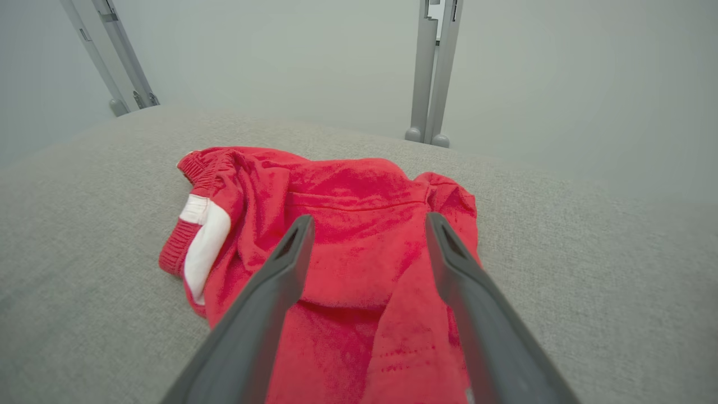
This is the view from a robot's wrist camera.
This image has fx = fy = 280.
What's the distance to the spot at pixel (75, 333) from the camera position? Answer: ~17.7 centimetres
Give an estimate of the distance between the spot at pixel (248, 126) and the spot at pixel (192, 122). Answer: ~10.3 centimetres
Tell me the distance between the camera and the spot at pixel (356, 33). Answer: ~60.9 centimetres
the spot at pixel (630, 209) further from lens than the spot at pixel (128, 178)
(Y/N) Answer: N
Let me know whether the spot at pixel (192, 122) is farther from the camera than 18 centimetres. (Y/N) Answer: Y
Which has the larger distance to the camera, the spot at pixel (248, 126) or the spot at pixel (366, 228)? Answer: The spot at pixel (248, 126)
I'd like to know the distance between the spot at pixel (356, 33) and the spot at pixel (630, 209). Answer: ~58.2 centimetres
